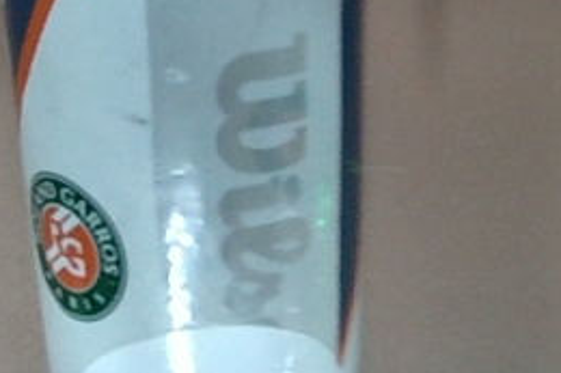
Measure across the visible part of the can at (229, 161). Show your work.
Real size ≈ 6.6 cm
Endpoints: (22, 161), (361, 161)
Size in pixels = 361 - 22 = 339 px
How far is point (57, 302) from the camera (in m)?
0.168
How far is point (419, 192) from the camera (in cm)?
23.4
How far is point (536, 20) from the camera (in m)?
0.220
